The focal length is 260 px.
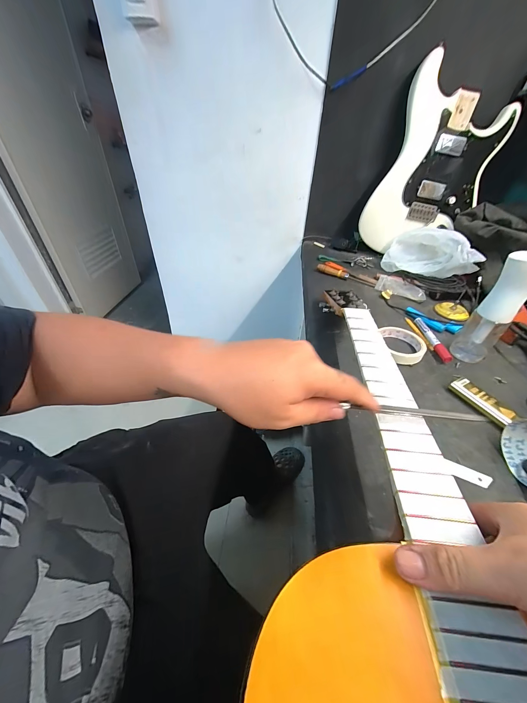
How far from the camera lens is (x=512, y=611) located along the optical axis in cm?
16.1

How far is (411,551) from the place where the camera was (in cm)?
17.5

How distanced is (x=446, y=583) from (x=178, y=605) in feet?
1.400

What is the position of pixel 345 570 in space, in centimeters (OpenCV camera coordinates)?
(5.7, 15.1, 17.7)

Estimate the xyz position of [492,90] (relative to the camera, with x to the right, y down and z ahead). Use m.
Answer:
(0.564, -0.645, 0.633)

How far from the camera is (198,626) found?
0.387 m

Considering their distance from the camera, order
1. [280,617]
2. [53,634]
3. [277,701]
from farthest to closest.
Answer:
[53,634] > [280,617] > [277,701]

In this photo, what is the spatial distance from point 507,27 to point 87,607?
4.013 feet

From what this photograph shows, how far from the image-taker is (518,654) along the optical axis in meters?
0.147

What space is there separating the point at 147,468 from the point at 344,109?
103.9 cm

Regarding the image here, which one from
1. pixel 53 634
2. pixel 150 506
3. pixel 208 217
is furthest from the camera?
pixel 208 217

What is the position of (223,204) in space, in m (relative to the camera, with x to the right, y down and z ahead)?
(-0.222, -0.812, 1.419)

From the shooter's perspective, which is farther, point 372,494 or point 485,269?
point 485,269

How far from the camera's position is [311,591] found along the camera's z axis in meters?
0.169

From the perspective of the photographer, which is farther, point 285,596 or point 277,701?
point 285,596

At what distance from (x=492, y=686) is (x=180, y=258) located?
199.4 centimetres

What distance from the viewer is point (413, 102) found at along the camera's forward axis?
0.656m

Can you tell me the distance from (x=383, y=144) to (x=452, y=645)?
42.45 inches

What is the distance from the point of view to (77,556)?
10.57 inches

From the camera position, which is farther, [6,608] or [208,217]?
[208,217]

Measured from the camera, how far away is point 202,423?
2.015 ft

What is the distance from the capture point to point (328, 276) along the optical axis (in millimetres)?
737

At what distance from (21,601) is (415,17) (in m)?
1.131
